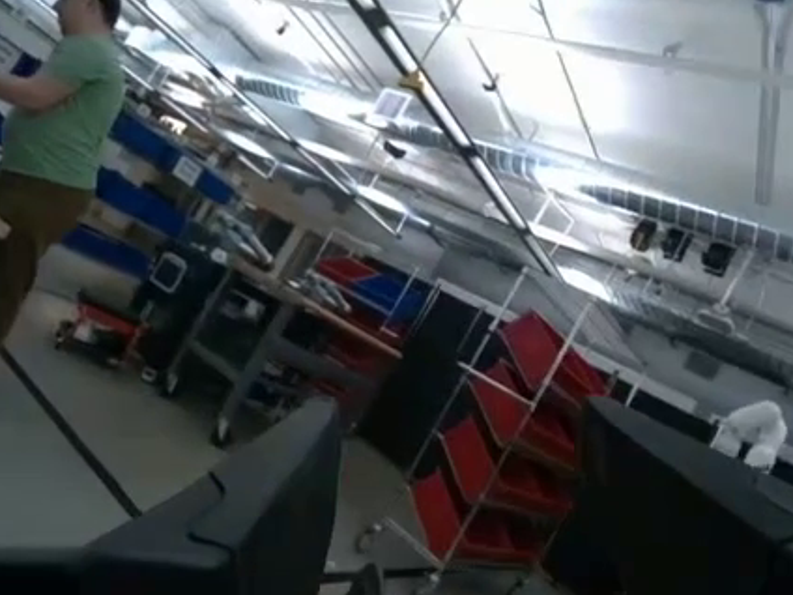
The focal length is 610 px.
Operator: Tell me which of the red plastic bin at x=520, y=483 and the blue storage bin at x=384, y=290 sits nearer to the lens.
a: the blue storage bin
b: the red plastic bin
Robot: b
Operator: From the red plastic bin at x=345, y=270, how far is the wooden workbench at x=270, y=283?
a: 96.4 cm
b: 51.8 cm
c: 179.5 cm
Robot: c
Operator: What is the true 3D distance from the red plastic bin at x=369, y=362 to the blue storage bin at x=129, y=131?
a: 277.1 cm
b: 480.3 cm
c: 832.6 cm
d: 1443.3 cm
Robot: a
